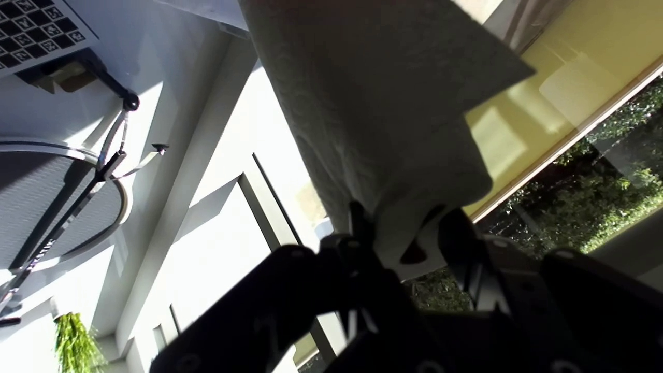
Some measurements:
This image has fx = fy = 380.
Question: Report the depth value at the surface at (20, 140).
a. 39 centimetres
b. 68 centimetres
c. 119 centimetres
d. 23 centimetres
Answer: b. 68 centimetres

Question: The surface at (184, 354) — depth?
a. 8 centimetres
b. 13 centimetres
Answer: a. 8 centimetres

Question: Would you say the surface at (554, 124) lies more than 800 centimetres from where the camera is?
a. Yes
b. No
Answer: b. No

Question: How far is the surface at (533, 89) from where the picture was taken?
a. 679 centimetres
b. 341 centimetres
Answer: b. 341 centimetres

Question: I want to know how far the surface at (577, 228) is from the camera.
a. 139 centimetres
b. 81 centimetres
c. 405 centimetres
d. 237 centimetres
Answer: c. 405 centimetres

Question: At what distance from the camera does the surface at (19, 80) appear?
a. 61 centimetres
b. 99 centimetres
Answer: a. 61 centimetres

